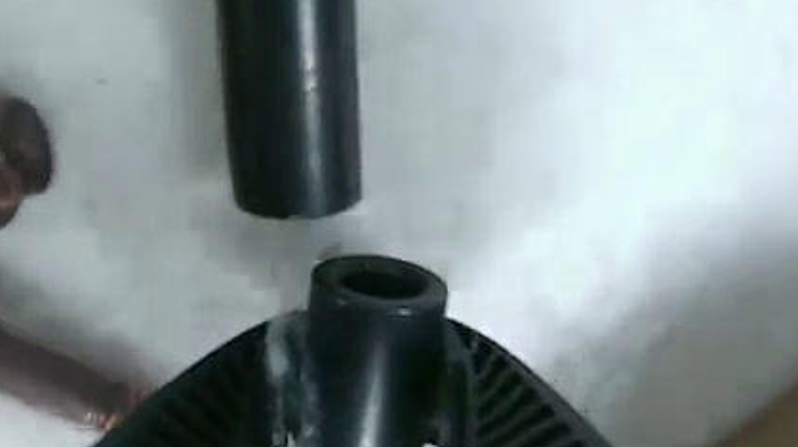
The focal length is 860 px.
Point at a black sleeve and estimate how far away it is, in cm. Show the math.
Pixel: (370, 415)
Edges: (286, 397), (442, 400)
Size in the image = √((442 − 286)² + (400 − 397)²) = 156 px
Actual size ≈ 2.2 cm
Distance from the camera = focal length × actual size / size in the image = 860 × 2.2 / 156 = 12.1 cm
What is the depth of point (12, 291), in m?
0.133
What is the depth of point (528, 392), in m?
0.111
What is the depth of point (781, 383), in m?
0.142
